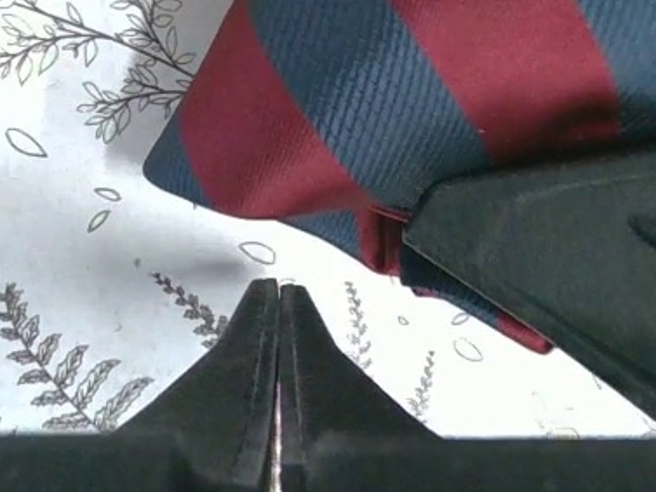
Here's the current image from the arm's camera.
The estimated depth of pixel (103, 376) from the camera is 15 centimetres.
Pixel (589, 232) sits 12 centimetres from the camera.
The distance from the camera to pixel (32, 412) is 14 centimetres.
